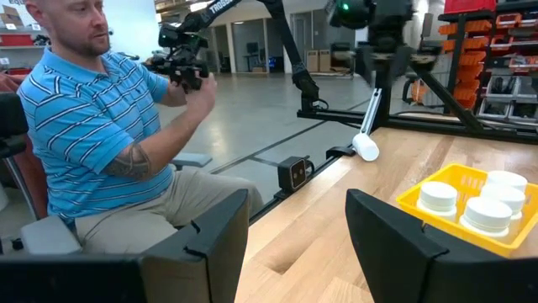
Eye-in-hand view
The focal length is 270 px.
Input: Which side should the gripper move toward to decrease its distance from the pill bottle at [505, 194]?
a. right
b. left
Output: a. right
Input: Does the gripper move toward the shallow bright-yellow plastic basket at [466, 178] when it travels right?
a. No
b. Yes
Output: b. Yes
